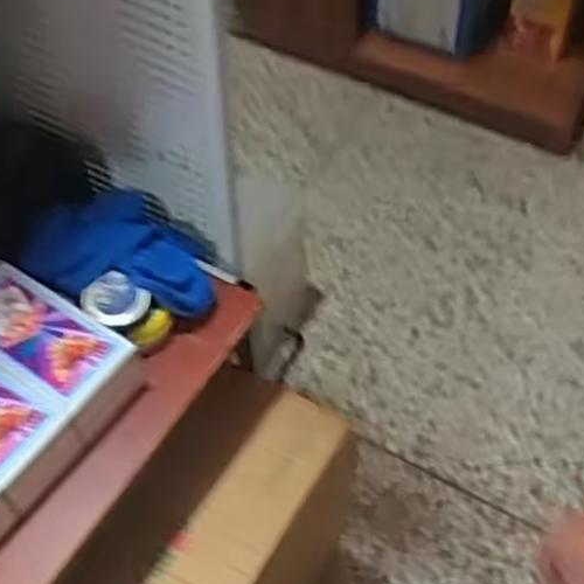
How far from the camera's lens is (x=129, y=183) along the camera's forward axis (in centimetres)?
108.3

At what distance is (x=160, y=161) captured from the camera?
1.049 meters

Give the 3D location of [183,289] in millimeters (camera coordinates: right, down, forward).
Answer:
(-119, -2, 1007)

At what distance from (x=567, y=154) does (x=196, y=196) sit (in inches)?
63.48

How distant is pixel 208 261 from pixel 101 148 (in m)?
0.175

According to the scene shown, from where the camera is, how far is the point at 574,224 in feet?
7.268

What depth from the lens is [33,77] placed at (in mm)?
1006

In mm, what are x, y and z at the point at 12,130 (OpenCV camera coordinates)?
(-320, -182, 1058)

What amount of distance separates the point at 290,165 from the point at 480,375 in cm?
79.4

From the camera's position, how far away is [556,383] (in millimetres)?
1860

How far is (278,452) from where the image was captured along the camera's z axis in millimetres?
1157

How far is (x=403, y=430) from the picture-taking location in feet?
5.823

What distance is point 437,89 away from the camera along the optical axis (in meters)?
2.453

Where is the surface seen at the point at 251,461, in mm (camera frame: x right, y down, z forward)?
(-51, 215, 1139)

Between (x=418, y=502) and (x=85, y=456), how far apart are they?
0.913 metres

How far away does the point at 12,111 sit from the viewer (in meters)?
1.042

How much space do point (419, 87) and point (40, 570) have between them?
6.078ft

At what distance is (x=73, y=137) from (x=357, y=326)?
0.998 metres
